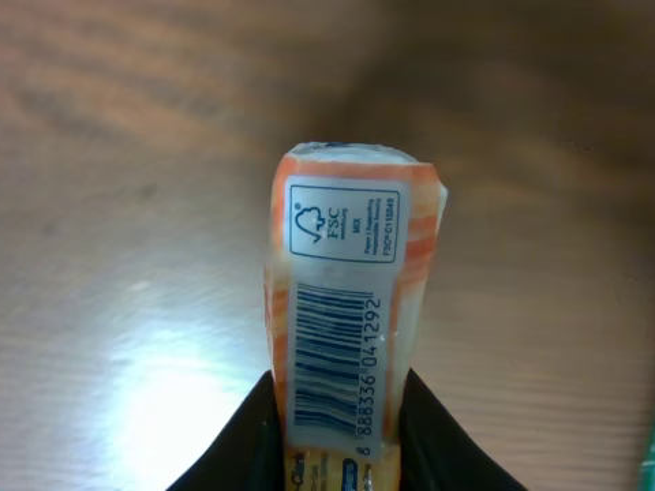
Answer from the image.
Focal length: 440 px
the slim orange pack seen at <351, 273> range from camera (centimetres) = 6.7
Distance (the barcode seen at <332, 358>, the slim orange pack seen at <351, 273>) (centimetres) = 1.4
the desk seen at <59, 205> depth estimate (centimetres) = 15.8
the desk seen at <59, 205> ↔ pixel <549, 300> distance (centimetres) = 19.2
